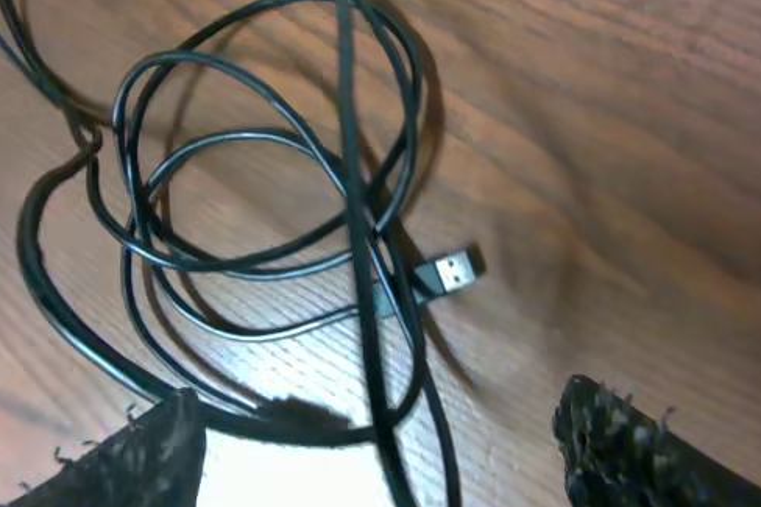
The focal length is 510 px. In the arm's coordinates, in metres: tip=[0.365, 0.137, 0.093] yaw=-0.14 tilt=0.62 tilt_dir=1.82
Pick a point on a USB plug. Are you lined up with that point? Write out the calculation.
USB plug: at (453, 272)
Going straight down, the gripper lands at: (440, 378)
Gap right in the image ~ 0.006 m
Gap up in the image ~ 0.040 m
Image right, in the arm's axes = (cos(yaw), sin(yaw)) = (cos(-0.14), sin(-0.14)) = (0.990, -0.140)
Image up, in the arm's axes = (-sin(yaw), cos(yaw)) = (0.140, 0.990)
Move = gap right * image right + gap up * image up = 0.006 * (0.990, -0.140) + 0.040 * (0.140, 0.990) = (0.012, 0.039) m
Target = tip + move = (0.365, 0.137) + (0.012, 0.039) = (0.377, 0.176) m
Distance to move = sqrt(0.012**2 + 0.039**2) = 0.041 m
Lined up (within 0.02 m)? 0.041 >= 0.02, so no
